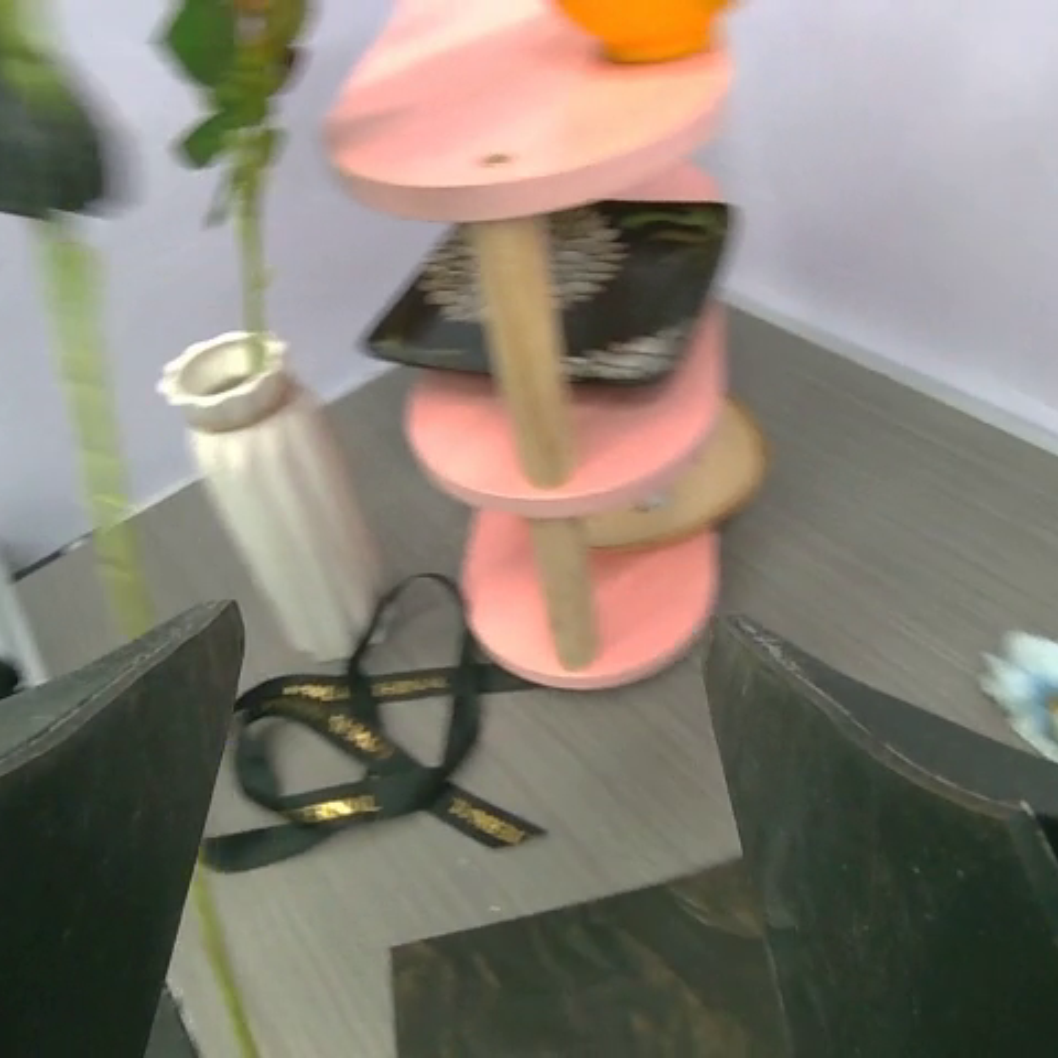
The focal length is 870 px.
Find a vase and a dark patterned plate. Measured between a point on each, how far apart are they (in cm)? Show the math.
Vase: pixel (263, 441), depth: about 49.6 cm
Dark patterned plate: pixel (635, 263), depth: about 54.4 cm
Difference across the image: about 25.2 cm
Depth difference = 54.4 - 49.6 = 4.8 cm
Total distance = sqrt(difference across the image^2 + depth difference^2) = sqrt(25.2^2 + 4.8^2) = 25.7 cm
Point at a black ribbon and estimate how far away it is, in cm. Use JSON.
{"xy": [336, 706], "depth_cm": 59.6}
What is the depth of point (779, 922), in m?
0.113
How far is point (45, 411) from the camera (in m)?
0.775
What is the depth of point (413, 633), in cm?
63.7
